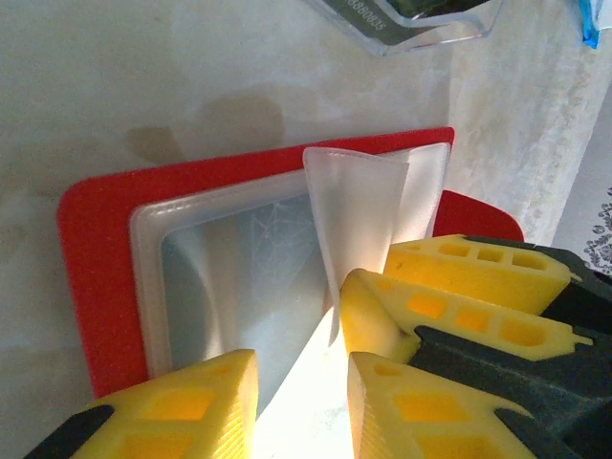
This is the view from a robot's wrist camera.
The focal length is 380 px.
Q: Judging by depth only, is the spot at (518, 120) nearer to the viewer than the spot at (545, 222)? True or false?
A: true
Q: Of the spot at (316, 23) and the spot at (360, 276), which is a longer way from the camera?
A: the spot at (360, 276)
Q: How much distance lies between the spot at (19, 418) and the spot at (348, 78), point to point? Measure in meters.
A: around 0.111 metres
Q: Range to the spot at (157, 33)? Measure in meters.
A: around 0.067 metres
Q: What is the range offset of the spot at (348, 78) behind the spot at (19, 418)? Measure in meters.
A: around 0.038 metres
